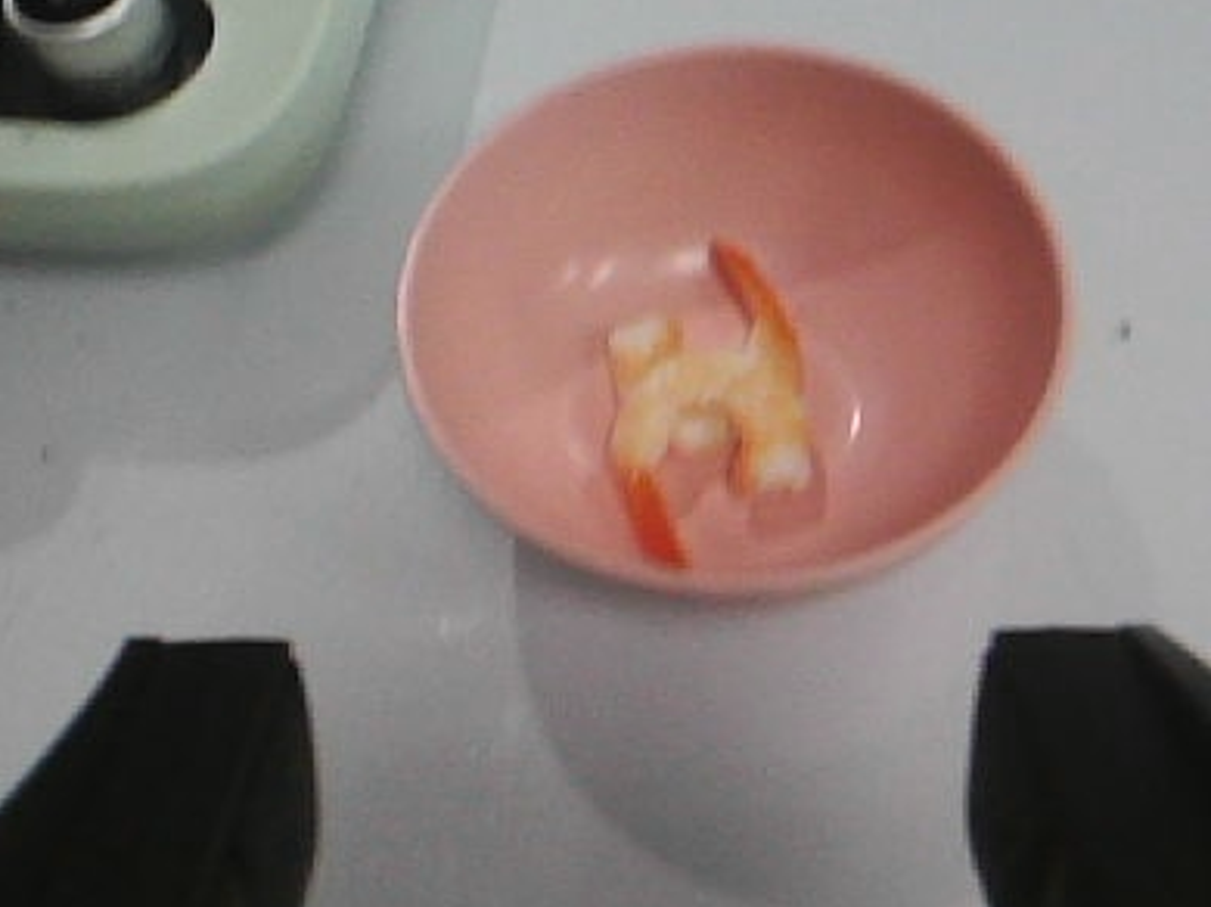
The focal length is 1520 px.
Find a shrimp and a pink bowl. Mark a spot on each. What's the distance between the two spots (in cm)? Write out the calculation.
Shrimp: at (684, 399), depth ~ 34.1 cm
Pink bowl: at (889, 222), depth ~ 35.2 cm
Gap in the image plane ~ 6.2 cm
Depth gap = 35.2 - 34.1 = 1.1 cm
Total distance = sqrt(gap in the image plane**2 + depth gap**2) = sqrt(6.2**2 + 1.1**2) = 6.3 cm
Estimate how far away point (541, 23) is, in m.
0.428
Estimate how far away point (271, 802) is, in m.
0.100
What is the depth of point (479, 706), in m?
0.329
